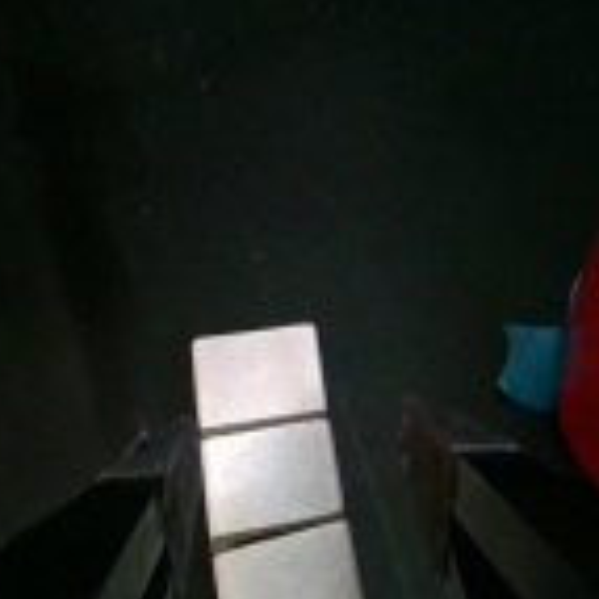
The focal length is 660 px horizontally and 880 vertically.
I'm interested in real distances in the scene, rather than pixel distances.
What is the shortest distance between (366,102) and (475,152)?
0.05 metres

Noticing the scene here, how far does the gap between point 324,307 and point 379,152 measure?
5.9 centimetres

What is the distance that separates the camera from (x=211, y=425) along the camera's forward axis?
17.7cm

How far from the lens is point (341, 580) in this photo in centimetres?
16.5

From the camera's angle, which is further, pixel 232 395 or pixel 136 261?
pixel 136 261

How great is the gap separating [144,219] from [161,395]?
54mm

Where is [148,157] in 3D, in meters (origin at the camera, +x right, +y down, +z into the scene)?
(-0.058, -0.041, 0.253)

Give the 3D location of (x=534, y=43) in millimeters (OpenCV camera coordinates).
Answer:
(102, -83, 295)

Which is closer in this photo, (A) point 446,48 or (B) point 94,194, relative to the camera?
(B) point 94,194

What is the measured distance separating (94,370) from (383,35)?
163 mm

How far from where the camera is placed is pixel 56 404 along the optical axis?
21.0 centimetres

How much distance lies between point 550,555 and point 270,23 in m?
0.23

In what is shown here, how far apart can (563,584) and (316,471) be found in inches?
3.70

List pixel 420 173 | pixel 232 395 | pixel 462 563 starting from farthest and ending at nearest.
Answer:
pixel 420 173 > pixel 232 395 > pixel 462 563

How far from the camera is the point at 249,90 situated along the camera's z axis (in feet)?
0.89

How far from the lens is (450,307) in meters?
0.24

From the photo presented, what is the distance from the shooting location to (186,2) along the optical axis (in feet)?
0.95

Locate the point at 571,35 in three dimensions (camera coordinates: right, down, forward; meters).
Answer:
(0.119, -0.087, 0.299)

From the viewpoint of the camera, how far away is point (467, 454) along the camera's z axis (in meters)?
0.12

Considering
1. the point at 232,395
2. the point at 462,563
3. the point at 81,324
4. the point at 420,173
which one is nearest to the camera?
the point at 462,563

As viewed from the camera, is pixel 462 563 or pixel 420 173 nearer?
pixel 462 563

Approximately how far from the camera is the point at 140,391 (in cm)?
21.5

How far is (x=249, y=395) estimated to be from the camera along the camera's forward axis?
181mm
